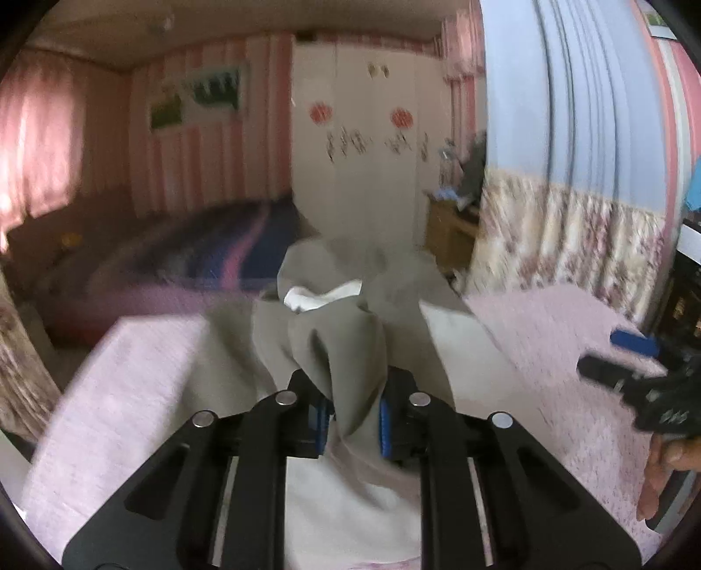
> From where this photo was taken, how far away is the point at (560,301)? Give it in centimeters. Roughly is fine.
About 43 centimeters from the camera.
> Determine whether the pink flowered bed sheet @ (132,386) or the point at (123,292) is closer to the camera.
The pink flowered bed sheet @ (132,386) is nearer the lens.
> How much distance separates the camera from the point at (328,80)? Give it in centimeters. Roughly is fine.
I'd estimate 196 centimeters.
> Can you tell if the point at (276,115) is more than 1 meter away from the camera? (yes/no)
yes
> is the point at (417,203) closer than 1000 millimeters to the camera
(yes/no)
no
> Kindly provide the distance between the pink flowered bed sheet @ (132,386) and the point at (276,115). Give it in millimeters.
They're about 3000 millimeters apart.
